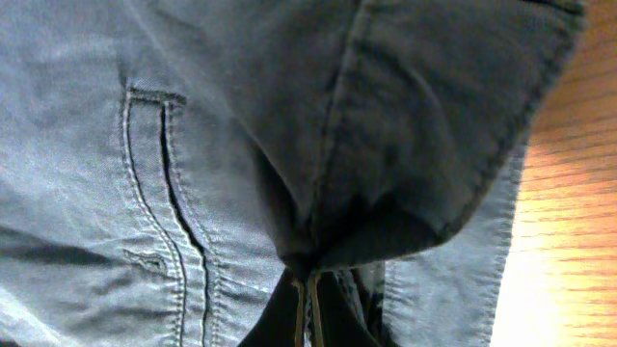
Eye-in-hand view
For point 576,67 and point 252,275, which is farther from the camera?
point 252,275

In this picture, how far from the camera is point 531,215? In metres, please. Digits only.
0.101

From point 106,253, how far is point 252,275? In metres, please. Digits only.
0.064

I'm wondering how far point 514,56 is from point 576,67. In metres, please. Digits only.
0.017

how far away is point 106,253 from the camera in this shot
In metres, please. Digits only.
0.130

From where this photo was taken, how far away is point 514,56? In metres, please. Digits only.
0.086

Please verify whether the lens is less than 0.3 m from point 80,322.
Yep.

what depth is point 134,82 at
In metres, please. Digits only.
0.111

